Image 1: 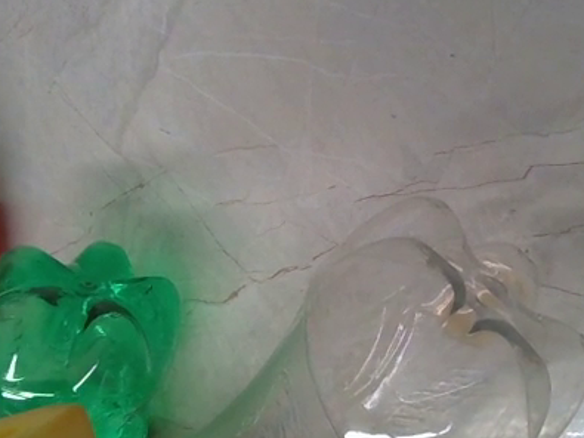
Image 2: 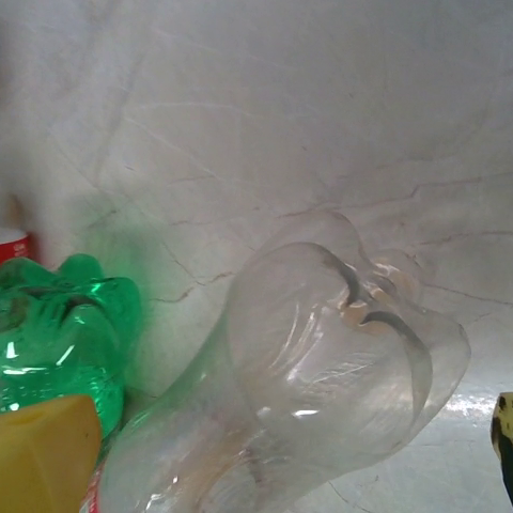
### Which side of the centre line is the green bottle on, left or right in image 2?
Left.

